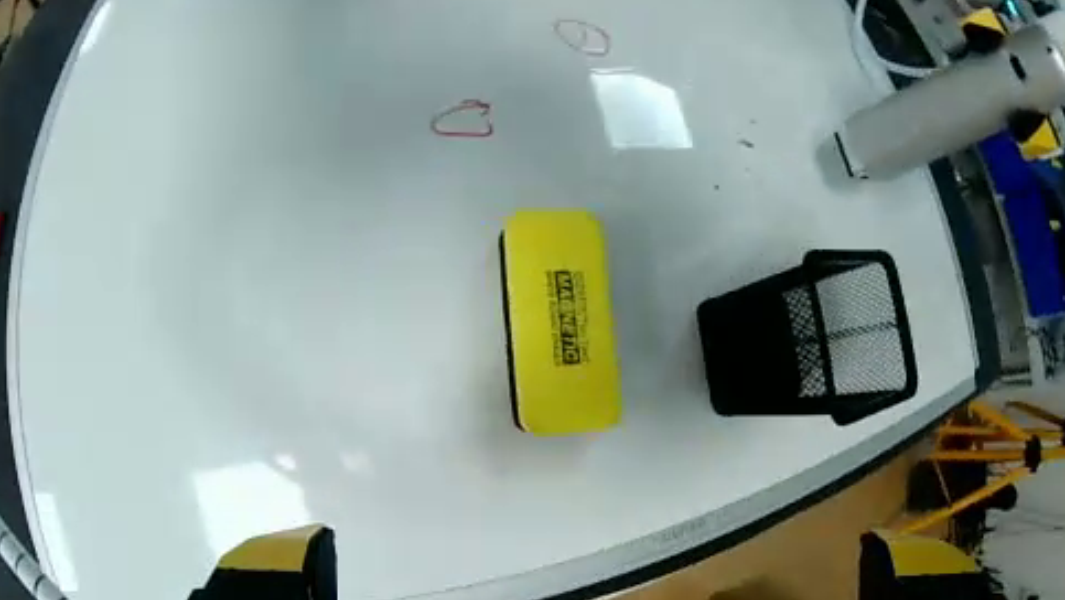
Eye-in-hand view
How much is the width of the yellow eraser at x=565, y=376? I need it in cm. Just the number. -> 5.0
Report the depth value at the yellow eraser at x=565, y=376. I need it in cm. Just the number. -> 21.6
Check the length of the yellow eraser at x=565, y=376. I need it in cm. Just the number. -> 10.8
